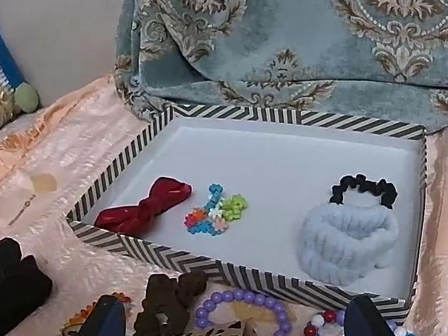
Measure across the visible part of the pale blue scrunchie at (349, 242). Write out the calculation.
Real size ≈ 7.2 cm
Opposite edges: (299, 243), (392, 246)
Size in pixels = √((392 − 299)² + (246 − 243)²) = 93 px
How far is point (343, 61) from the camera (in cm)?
46.6
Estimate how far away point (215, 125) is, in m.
0.486
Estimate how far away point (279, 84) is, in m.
0.507
